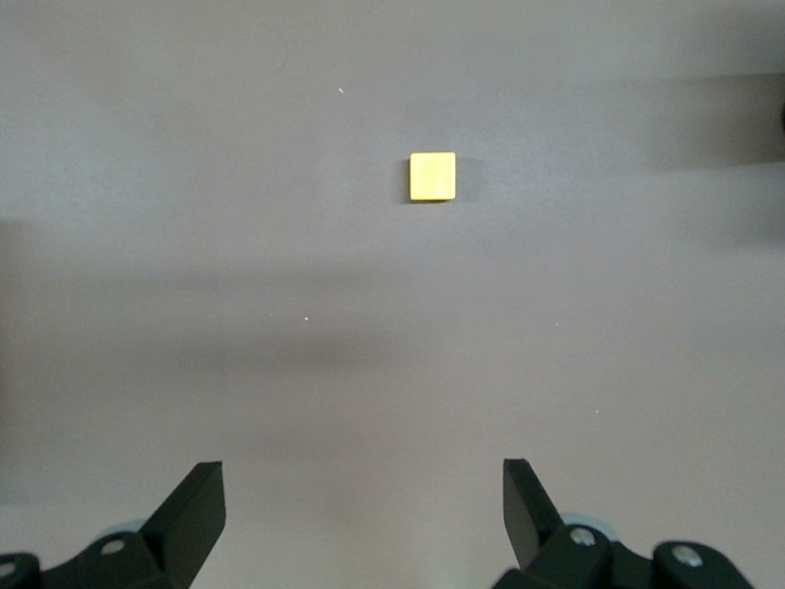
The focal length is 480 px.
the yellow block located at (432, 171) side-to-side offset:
5.5 cm to the right
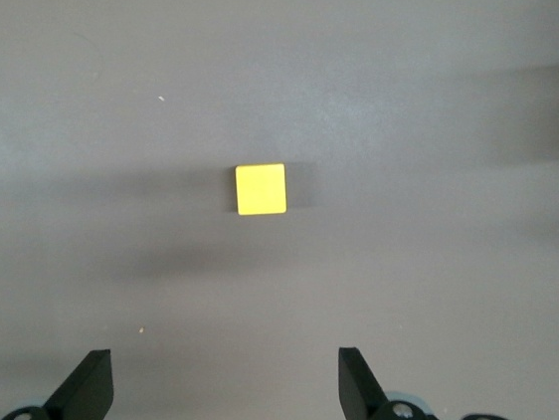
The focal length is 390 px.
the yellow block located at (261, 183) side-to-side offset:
2.3 cm to the right
